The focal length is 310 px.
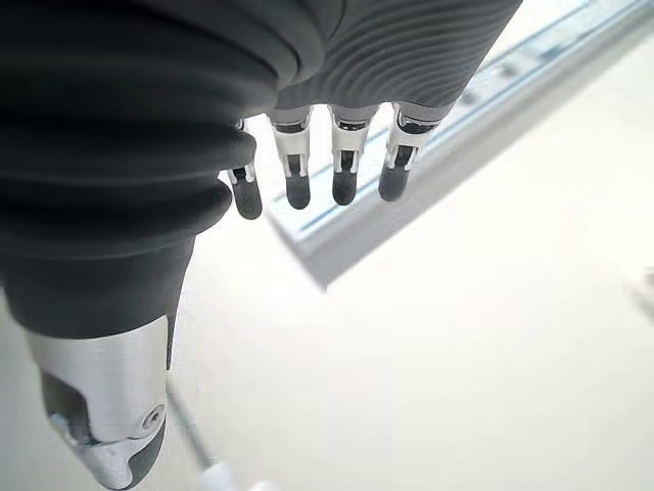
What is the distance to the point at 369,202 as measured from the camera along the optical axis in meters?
0.678

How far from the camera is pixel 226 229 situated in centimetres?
65.7
